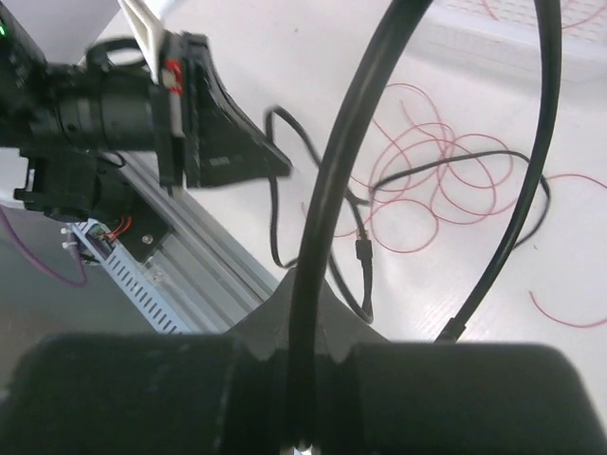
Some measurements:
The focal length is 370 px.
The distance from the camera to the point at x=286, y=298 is 4.2 in.
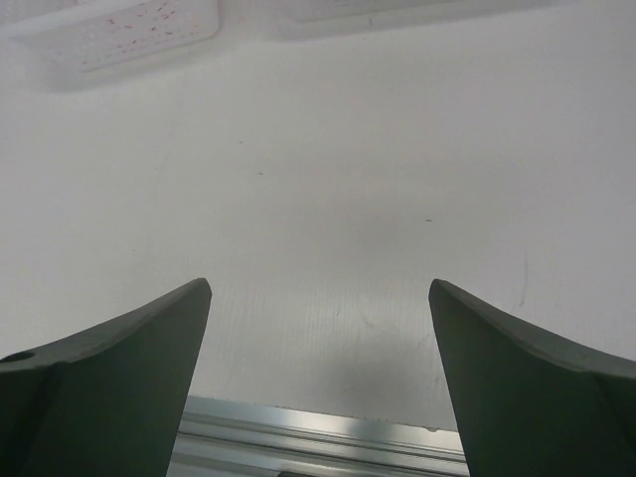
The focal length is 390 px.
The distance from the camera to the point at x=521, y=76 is 15.3 in.
